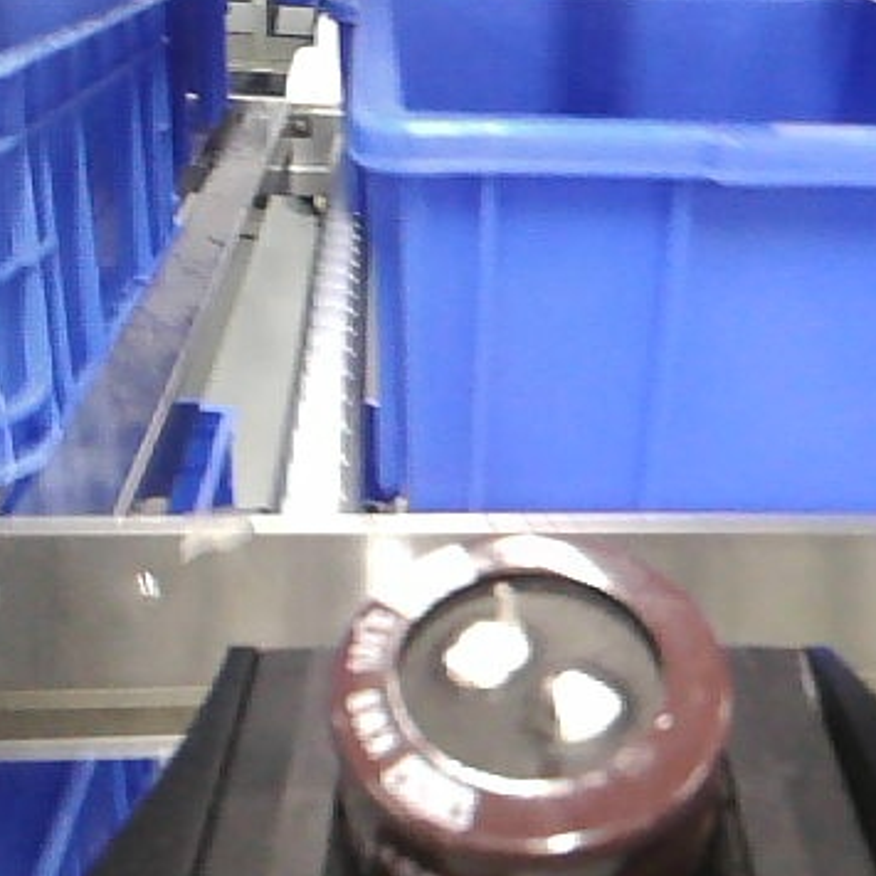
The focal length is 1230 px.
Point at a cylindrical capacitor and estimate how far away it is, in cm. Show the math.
Pixel: (531, 709)
Edge pixels: (344, 785), (719, 785)
Size in the image = 719 - 344 = 375 px
Physical size ≈ 2.6 cm
Distance = focal length × physical size / size in the image = 1230 × 2.6 / 375 = 8.5 cm
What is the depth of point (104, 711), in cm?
46.3
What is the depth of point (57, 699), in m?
0.46
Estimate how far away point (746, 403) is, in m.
0.47
